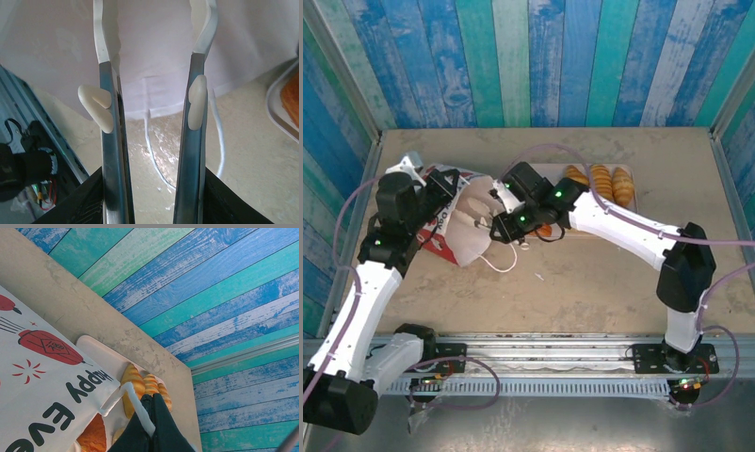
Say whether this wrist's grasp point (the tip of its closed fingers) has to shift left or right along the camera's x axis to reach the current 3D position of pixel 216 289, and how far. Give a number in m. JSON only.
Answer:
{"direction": "right", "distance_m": 0.216}

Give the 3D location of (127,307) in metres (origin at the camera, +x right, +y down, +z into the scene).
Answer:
(-0.082, -0.116, 0.650)

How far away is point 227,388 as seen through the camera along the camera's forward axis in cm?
87.0

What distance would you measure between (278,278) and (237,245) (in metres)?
0.20

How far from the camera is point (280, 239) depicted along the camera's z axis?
18.75 inches

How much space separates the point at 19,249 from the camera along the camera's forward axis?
0.41 m

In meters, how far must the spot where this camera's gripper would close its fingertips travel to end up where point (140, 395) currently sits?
0.41

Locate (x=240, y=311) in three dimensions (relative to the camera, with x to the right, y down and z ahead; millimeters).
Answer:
(338, -109, 681)

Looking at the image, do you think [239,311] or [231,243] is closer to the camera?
[231,243]

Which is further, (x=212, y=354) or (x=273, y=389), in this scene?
(x=212, y=354)

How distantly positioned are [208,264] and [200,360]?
0.55m

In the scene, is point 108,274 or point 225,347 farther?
point 225,347

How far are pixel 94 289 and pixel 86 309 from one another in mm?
106

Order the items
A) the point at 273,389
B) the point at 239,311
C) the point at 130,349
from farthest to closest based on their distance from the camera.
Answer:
the point at 273,389
the point at 239,311
the point at 130,349

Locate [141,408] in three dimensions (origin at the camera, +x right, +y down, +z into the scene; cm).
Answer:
(-0.3, 2.8, 7.4)

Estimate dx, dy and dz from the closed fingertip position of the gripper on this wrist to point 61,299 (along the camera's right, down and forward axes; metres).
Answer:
(-0.222, -0.135, 0.354)

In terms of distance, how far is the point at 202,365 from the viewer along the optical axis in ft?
3.22

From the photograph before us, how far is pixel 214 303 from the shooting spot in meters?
0.65

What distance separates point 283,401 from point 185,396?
14.94 inches

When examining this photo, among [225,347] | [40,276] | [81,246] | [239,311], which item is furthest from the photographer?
[225,347]

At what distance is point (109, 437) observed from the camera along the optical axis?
41.3cm

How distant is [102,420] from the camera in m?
0.37

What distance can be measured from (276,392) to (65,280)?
87.3cm

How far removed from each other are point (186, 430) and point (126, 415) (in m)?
0.34

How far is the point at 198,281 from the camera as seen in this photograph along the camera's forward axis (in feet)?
1.89

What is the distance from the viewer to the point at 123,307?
2.122 feet

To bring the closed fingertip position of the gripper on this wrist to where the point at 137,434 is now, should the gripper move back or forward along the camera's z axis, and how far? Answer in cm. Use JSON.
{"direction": "back", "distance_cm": 3.7}
